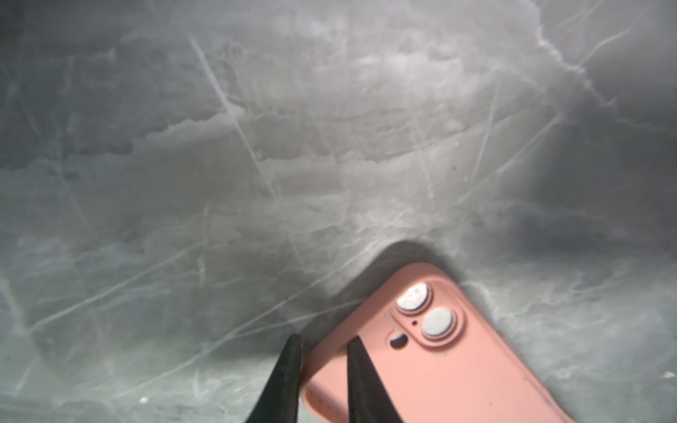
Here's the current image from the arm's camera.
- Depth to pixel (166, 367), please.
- 95 mm.
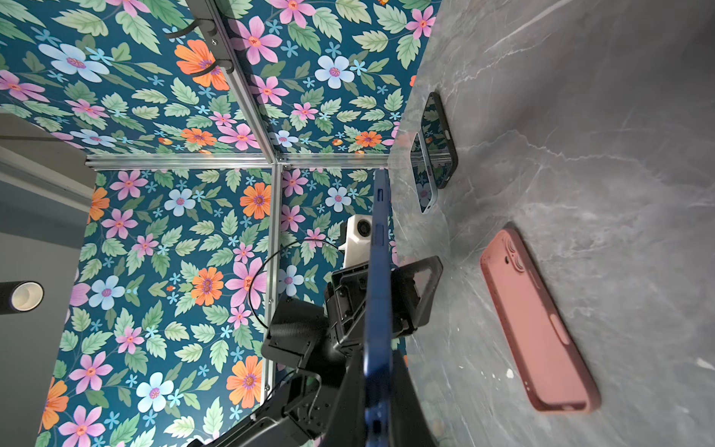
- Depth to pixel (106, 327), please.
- 762 mm.
